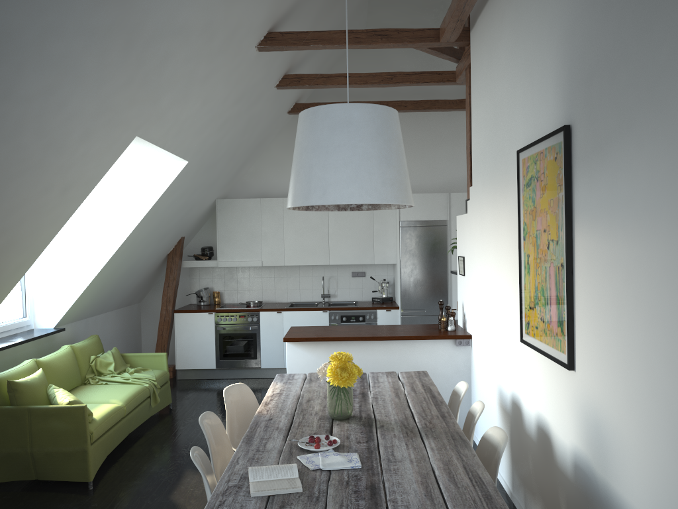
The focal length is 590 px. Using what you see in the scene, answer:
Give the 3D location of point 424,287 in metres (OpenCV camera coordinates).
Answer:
(1.09, 0.42, 7.51)

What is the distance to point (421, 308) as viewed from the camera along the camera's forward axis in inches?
296

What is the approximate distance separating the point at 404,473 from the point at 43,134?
8.78 ft

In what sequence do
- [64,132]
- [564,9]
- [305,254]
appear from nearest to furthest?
[564,9]
[64,132]
[305,254]

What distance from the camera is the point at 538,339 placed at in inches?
130

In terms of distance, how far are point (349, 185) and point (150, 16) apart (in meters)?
1.65

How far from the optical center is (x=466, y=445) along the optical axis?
2807 millimetres

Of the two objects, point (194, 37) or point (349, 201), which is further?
point (194, 37)

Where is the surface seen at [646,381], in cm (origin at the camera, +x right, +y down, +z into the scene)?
(113, 46, 215)

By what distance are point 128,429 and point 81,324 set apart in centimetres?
181

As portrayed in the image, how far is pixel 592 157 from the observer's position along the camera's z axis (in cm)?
258

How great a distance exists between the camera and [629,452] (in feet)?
7.52

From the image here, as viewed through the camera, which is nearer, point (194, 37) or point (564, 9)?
point (564, 9)

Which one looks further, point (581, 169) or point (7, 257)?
point (7, 257)

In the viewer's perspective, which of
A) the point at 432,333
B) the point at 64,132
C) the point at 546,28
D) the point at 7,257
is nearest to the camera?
the point at 546,28

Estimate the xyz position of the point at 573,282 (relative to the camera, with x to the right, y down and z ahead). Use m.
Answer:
(1.13, 0.14, 2.83)

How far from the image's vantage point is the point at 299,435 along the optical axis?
300 cm

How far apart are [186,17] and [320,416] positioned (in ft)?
8.65

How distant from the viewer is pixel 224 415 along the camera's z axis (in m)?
6.03

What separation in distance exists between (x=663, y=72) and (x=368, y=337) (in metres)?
3.61

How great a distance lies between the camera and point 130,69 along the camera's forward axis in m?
3.66

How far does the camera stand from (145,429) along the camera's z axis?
5.63 m

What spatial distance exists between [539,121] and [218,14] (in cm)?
235
